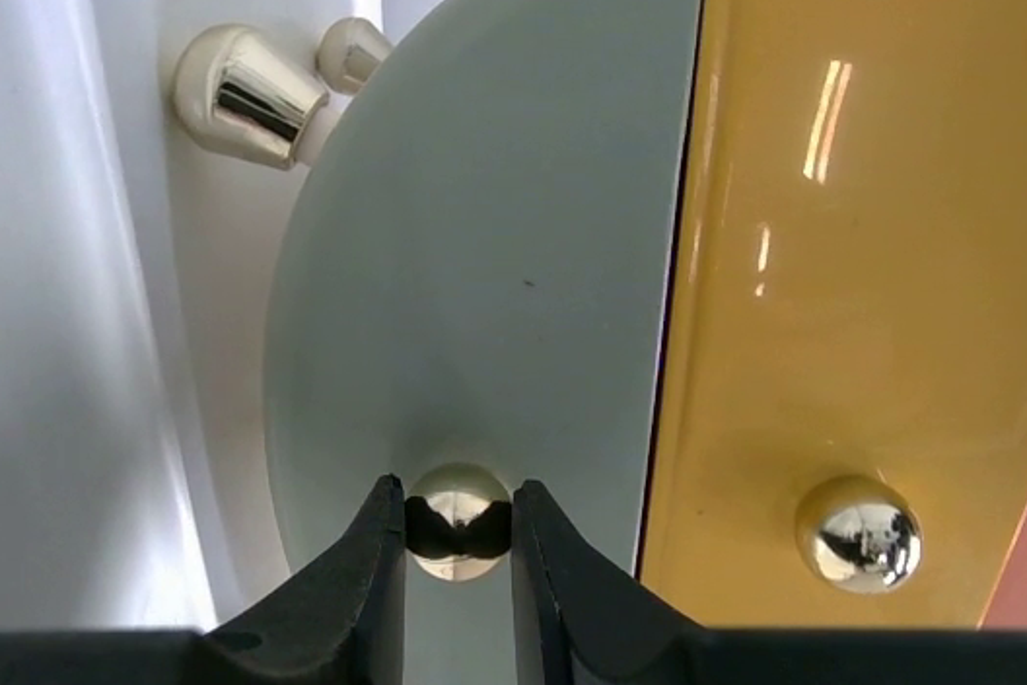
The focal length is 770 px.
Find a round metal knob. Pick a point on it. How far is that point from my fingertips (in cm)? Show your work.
Where the fingertips would meet: at (460, 496), depth ≈ 14.9 cm
Round metal knob: at (860, 540), depth ≈ 14.5 cm
Forward = object depth − fingertip depth = 14.5 − 14.9 = -0.4 cm
Right of the fingertips ≈ 7.6 cm
Down from the fingertips ≈ 0.8 cm
Straight-line distance = √(forward² + right² + down²) = √((-0.4)² + 7.6² + 0.8²) = 7.7 cm
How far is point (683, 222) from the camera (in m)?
0.134
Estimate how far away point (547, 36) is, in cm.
12.5
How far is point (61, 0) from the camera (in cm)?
11.2
